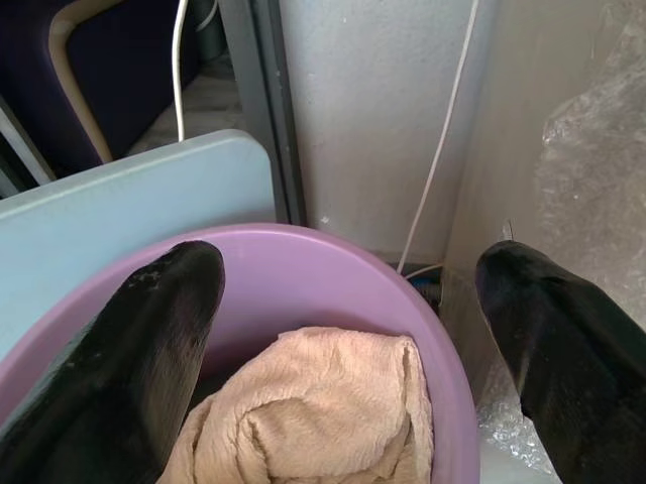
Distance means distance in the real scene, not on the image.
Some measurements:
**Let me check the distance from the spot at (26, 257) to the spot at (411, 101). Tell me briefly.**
roughly 603 mm

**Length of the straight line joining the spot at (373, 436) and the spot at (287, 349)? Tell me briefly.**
It comes to 102 mm.

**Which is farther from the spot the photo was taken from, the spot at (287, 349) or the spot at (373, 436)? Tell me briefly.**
The spot at (287, 349) lies farther out.

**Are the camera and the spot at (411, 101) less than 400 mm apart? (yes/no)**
no

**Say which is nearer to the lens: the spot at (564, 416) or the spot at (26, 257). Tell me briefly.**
The spot at (564, 416), it seems.

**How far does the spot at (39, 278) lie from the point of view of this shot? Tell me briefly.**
About 332 mm from the camera.

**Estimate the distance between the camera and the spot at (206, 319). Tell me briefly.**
It's roughly 92 mm from the lens.

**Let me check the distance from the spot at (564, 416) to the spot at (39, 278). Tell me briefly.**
approx 380 mm

